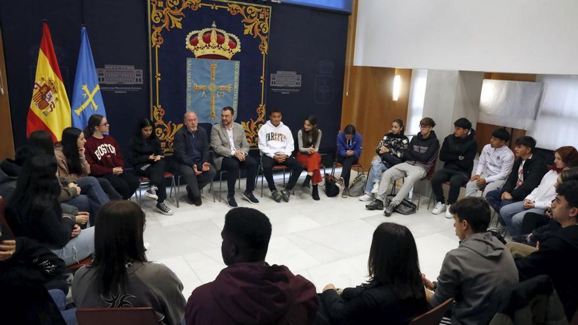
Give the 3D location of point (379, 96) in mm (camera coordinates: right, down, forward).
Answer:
(1558, -1125, 7414)

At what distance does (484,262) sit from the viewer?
2.21 metres

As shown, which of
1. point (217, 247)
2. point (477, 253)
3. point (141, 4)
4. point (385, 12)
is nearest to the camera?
point (477, 253)

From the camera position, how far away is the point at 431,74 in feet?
20.6

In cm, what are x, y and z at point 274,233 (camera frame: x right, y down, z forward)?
(-15, 77, 470)

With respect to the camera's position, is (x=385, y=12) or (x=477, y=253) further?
(x=385, y=12)

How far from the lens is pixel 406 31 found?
252 inches

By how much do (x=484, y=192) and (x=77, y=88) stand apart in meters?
4.83

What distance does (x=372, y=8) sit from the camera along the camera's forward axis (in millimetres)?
6875

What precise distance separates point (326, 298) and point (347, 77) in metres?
5.44

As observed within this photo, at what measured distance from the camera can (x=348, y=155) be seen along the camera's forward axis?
6137 millimetres

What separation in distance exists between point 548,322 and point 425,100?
4845 mm

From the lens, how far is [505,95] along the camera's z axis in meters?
6.88

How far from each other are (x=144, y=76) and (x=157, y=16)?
0.76 metres

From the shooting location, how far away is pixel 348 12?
6.99 m

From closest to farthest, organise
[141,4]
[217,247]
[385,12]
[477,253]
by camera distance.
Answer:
[477,253], [217,247], [141,4], [385,12]

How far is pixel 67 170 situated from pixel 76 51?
1.62 metres

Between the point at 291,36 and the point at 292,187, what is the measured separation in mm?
2326

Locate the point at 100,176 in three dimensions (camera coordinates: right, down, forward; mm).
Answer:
(-2026, 155, 4645)

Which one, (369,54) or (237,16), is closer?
(237,16)

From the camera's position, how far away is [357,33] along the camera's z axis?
718 cm

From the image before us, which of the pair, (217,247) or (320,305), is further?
(217,247)

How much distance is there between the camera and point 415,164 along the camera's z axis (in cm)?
581
